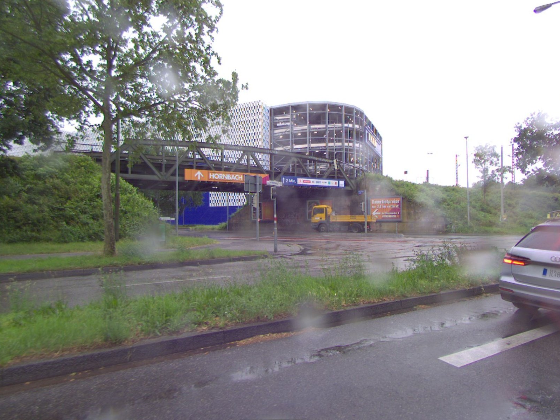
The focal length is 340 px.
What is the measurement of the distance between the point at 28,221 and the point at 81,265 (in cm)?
1375

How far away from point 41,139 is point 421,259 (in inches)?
792

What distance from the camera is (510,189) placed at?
194ft

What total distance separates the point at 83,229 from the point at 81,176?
6921 mm

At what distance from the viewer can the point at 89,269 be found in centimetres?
1032

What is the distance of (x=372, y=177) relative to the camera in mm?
41794

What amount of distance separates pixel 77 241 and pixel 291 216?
99.4 ft

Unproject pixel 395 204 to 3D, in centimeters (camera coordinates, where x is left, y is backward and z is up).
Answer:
(-1363, -4058, 63)

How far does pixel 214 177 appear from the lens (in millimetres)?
34028

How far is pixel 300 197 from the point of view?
45.8m

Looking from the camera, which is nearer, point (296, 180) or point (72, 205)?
point (72, 205)

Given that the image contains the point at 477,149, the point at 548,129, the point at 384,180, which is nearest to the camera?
the point at 384,180

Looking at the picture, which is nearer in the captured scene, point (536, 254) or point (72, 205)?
point (536, 254)

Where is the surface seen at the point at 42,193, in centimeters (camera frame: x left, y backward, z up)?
(1592, -2315, 104)

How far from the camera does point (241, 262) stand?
13903 millimetres

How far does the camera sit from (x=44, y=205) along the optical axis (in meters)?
21.7

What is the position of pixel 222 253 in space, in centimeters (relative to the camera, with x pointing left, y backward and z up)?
(223, -1335, -164)

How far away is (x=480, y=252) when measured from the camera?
8040 millimetres

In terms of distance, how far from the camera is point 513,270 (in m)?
4.85

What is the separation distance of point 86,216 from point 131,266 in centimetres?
1299

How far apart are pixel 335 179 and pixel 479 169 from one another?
22765mm

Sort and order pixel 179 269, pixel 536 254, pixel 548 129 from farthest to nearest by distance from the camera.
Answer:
1. pixel 548 129
2. pixel 179 269
3. pixel 536 254

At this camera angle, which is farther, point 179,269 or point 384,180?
point 384,180
